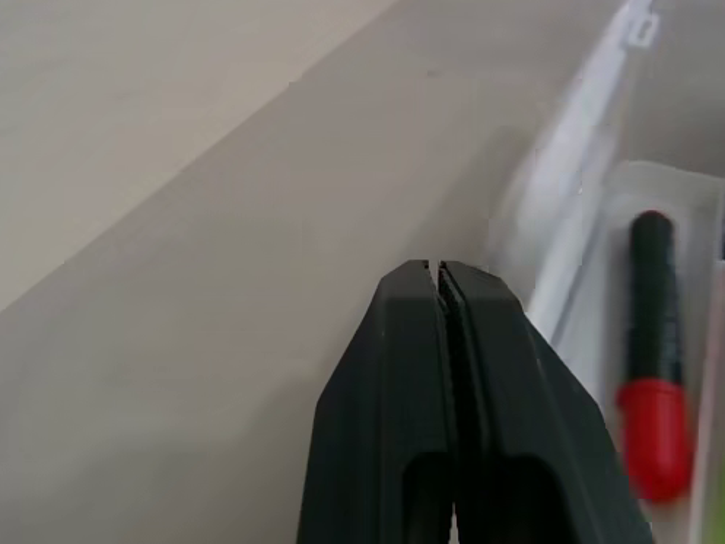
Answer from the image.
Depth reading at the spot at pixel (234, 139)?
33.8 cm
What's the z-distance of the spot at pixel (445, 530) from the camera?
6.6 cm
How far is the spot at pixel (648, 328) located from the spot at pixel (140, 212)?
23.4 cm
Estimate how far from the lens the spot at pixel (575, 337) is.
19.9 cm
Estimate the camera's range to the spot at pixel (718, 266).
20.8 cm
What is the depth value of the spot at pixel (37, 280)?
25.6 cm
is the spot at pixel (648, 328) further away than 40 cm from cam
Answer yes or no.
no
